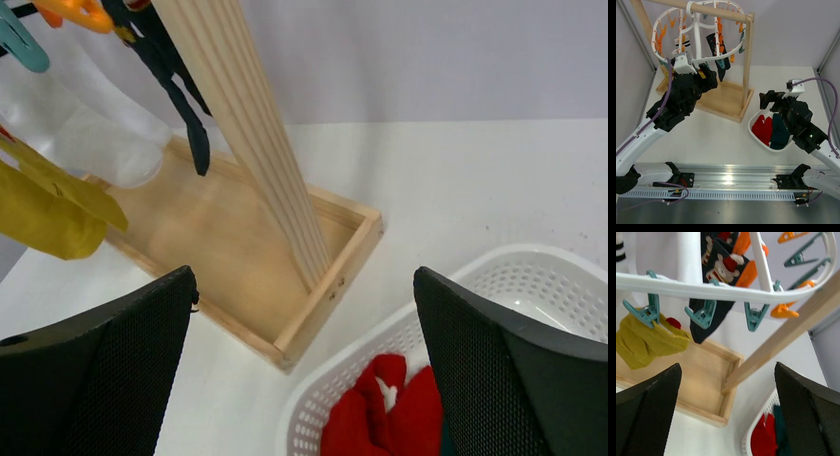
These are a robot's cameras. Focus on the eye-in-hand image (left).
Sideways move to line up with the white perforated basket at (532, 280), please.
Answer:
right by 246 mm
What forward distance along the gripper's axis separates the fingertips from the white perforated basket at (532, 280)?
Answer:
around 130 mm
